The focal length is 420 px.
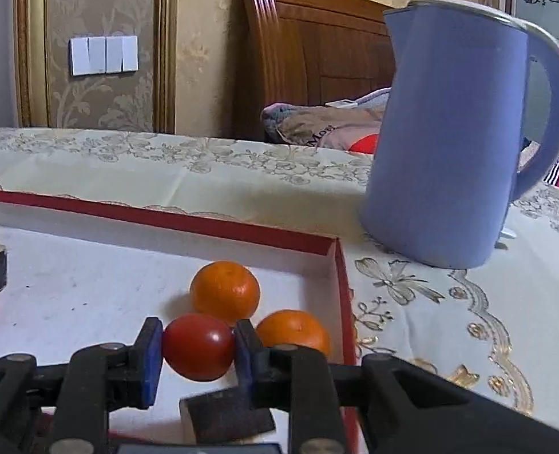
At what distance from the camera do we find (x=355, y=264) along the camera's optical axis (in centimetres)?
35.2

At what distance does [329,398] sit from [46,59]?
3.207 feet

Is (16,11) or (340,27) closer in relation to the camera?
(16,11)

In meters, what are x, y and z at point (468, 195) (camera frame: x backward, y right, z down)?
(-0.349, 0.167, -0.027)

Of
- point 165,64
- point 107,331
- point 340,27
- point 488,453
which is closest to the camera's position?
point 488,453

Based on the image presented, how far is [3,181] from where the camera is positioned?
0.40 meters

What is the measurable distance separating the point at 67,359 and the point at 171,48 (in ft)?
3.17

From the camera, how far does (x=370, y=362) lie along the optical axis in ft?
0.31

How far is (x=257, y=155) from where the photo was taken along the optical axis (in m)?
0.57

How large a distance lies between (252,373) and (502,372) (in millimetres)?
229

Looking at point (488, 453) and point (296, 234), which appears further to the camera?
point (296, 234)

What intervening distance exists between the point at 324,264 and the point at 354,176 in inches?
9.92

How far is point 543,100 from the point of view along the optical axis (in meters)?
2.82

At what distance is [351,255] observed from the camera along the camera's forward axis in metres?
0.36

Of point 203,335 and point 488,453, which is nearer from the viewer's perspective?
point 488,453

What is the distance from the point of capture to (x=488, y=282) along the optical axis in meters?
0.35

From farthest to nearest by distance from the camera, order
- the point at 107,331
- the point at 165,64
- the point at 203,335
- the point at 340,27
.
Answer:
the point at 340,27
the point at 165,64
the point at 107,331
the point at 203,335

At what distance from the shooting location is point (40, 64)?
0.78 meters

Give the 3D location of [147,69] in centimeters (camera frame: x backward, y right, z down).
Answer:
(-99.0, -32.1, -40.1)

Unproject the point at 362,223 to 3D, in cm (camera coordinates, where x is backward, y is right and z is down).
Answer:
(-42.3, 8.3, -0.3)

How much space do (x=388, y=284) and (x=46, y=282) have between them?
26.0cm

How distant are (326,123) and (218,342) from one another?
3.347ft

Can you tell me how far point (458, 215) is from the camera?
14.01 inches
